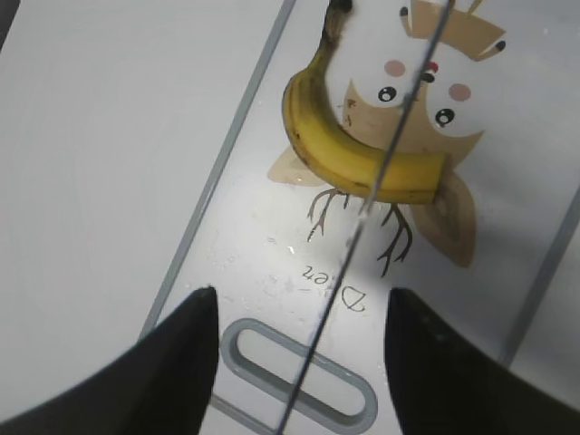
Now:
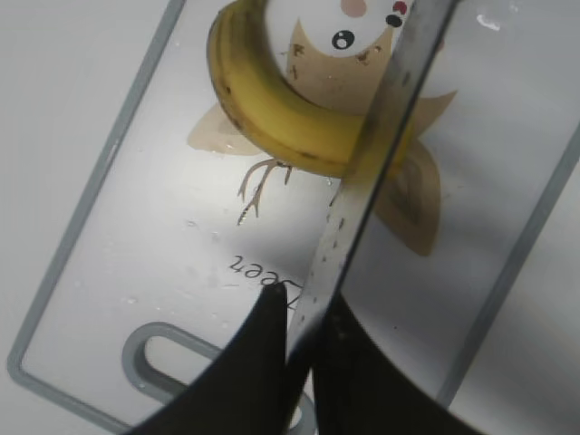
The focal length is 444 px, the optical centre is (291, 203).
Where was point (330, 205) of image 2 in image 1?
[382, 225]
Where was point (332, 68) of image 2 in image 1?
[379, 115]
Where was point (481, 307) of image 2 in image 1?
[517, 310]
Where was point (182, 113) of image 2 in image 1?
[264, 155]
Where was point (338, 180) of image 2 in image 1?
[388, 205]
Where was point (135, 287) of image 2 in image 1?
[229, 291]
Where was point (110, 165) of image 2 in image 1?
[211, 196]
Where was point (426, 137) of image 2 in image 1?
[460, 169]
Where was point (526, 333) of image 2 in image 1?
[560, 333]
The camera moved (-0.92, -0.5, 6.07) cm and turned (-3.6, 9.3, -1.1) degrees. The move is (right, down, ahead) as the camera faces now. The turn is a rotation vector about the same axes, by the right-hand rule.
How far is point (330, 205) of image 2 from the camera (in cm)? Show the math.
Match in image 1: (382, 225)
Lens distortion: small
With the camera's turn undone = (382, 225) rotated by (3.6, -9.3, 1.1) degrees = (308, 198)
Parallax in x = 308 - 330 = -22 px
Pixels from centre = 308 - 291 = 17 px
Depth = (focal length × move right - pixels from centre × move ahead) / parallax = (444 × (-0.92) - 17 × 6.07) / (-22) = (-408.48 - 103.19) / (-22) = -511.67 / (-22) = 23.3 cm
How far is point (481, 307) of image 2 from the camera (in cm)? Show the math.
Match in image 1: (517, 310)
Lens distortion: small
With the camera's turn undone = (517, 310) rotated by (3.6, -9.3, 1.1) degrees = (429, 278)
Parallax in x = 429 - 481 = -52 px
Pixels from centre = 429 - 291 = 138 px
Depth = (focal length × move right - pixels from centre × move ahead) / parallax = (444 × (-0.92) - 138 × 6.07) / (-52) = (-408.48 - 837.66) / (-52) = -1246.14 / (-52) = 24.0 cm
